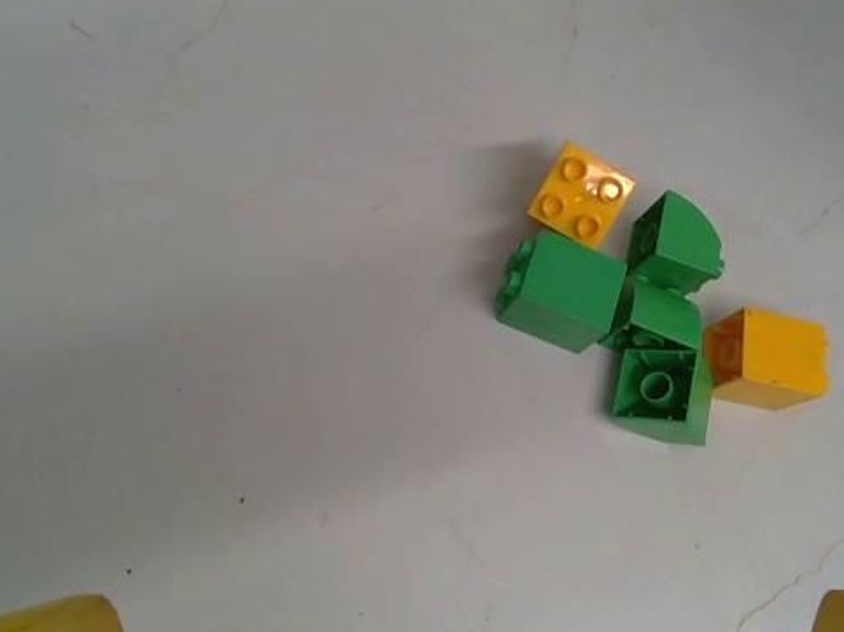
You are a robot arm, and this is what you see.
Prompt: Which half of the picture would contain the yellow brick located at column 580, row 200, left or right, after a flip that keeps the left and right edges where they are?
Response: right

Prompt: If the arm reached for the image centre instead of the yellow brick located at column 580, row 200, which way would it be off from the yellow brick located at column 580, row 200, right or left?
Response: left

